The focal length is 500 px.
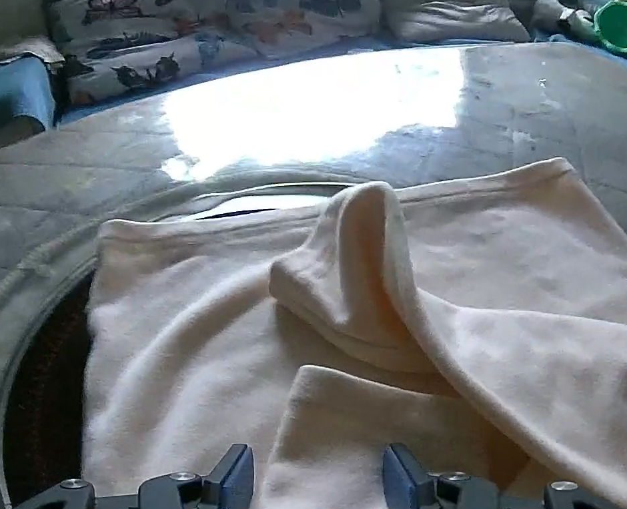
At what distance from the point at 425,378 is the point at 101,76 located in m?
1.455

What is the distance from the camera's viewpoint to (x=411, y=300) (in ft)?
0.554

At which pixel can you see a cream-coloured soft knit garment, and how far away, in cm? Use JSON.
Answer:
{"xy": [383, 334], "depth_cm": 19.1}

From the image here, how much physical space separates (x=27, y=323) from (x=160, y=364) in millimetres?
88

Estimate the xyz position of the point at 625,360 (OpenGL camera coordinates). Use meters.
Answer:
(0.101, -0.031, -0.136)

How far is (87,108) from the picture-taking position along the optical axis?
1298mm

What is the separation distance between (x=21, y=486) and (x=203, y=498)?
0.380ft

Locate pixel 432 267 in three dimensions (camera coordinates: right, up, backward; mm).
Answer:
(57, -5, -234)

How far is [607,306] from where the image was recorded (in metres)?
0.207

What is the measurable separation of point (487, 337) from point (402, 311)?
1.23 inches

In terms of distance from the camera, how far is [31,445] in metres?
0.169

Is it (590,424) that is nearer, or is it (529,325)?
(590,424)

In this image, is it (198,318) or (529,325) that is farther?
(198,318)

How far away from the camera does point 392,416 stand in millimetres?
151

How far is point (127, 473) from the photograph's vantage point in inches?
6.01

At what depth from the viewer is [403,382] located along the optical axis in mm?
177

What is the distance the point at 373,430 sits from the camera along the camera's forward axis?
0.151m

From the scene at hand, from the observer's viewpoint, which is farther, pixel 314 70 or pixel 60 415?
pixel 314 70
